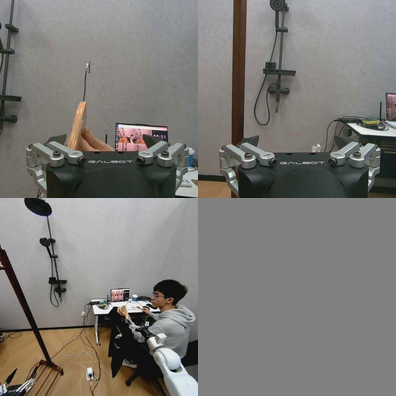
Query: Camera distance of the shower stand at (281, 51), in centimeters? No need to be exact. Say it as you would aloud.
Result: one hundred thirty-nine centimetres
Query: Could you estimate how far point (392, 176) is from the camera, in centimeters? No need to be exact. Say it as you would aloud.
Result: one hundred thirty-nine centimetres
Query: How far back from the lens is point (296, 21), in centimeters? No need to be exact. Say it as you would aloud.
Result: one hundred forty-three centimetres
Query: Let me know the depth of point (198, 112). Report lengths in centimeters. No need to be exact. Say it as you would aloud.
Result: one hundred forty-eight centimetres
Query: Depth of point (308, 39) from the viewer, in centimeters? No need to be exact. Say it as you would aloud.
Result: one hundred forty-five centimetres
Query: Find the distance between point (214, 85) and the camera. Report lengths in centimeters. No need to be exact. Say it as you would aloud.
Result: one hundred forty-six centimetres
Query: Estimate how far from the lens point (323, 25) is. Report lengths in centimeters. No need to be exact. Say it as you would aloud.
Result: one hundred forty-four centimetres
